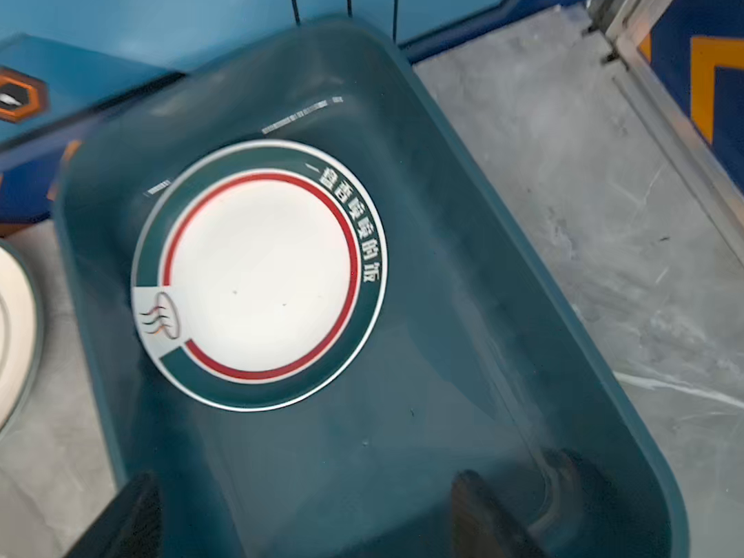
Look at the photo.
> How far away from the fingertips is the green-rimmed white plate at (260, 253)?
24.5 centimetres
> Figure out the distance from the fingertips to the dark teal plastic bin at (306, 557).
22.5 centimetres
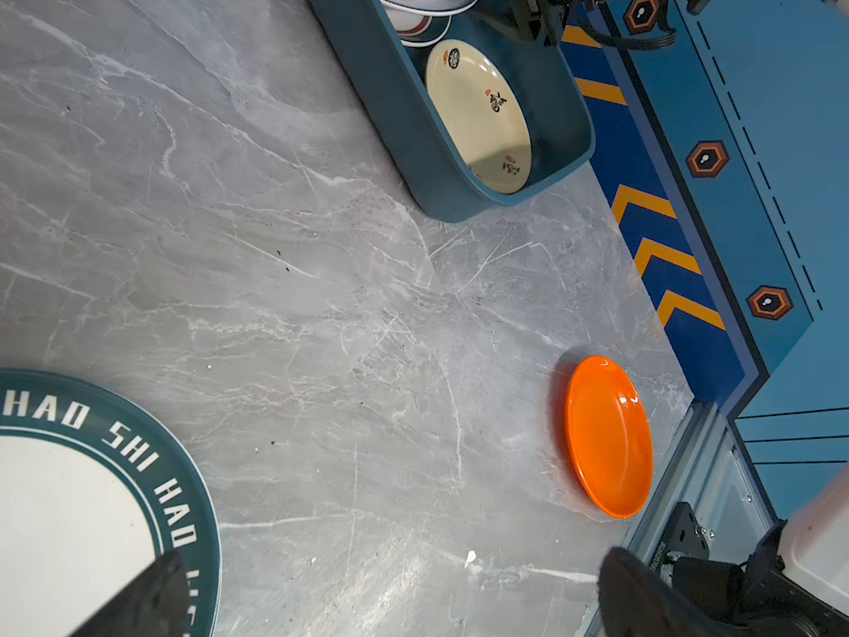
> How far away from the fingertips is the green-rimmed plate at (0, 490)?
18.8 centimetres
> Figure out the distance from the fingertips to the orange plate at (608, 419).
42.8 centimetres
